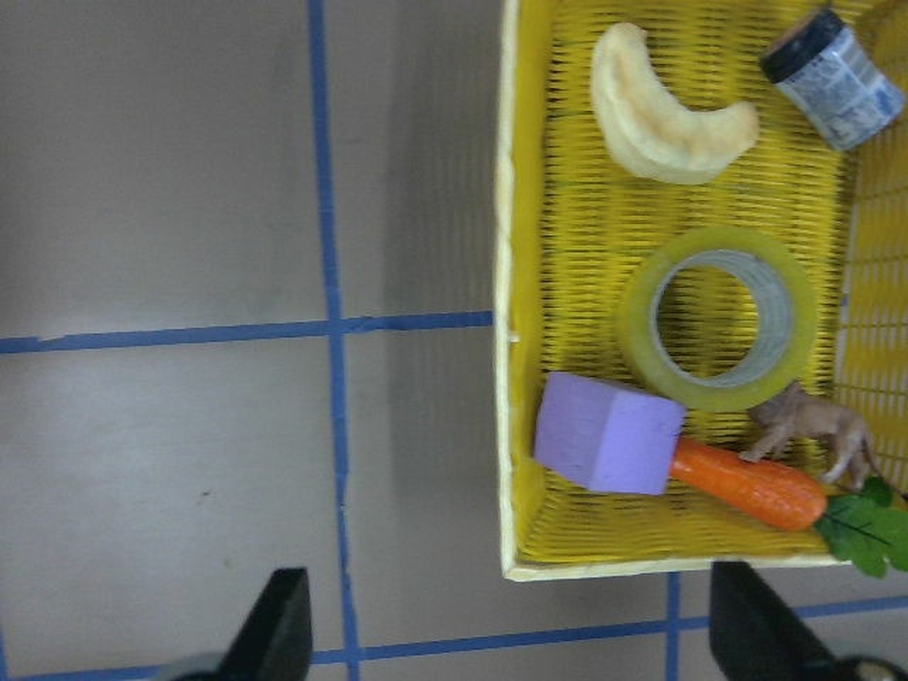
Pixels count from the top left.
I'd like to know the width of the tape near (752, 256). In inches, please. It's about 4.5 inches across.
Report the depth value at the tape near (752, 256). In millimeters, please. Roughly 389 millimeters.
